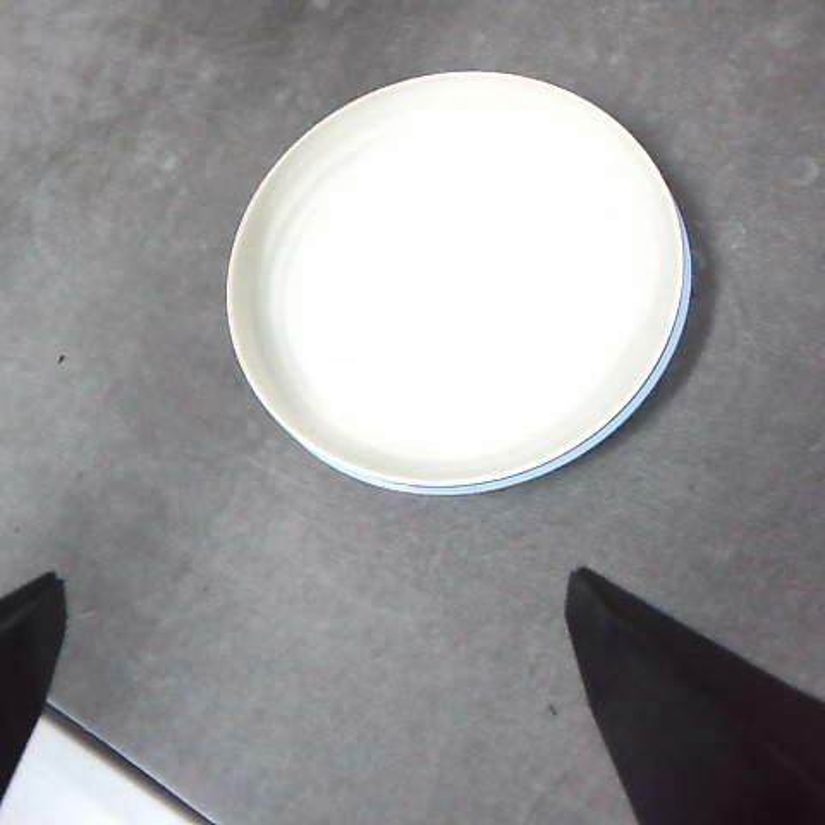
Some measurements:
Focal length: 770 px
(1) What would you say the width of the white plate at [458, 277] is? Not visible? Then just say none.
Solution: approx. 204mm
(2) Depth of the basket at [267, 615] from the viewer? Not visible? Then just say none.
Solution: none
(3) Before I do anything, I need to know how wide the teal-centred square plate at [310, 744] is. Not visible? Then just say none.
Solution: none
(4) What depth would a depth sensor at the camera report for the blue plate at [676, 336]? Not visible? Then just say none.
Solution: approx. 317mm
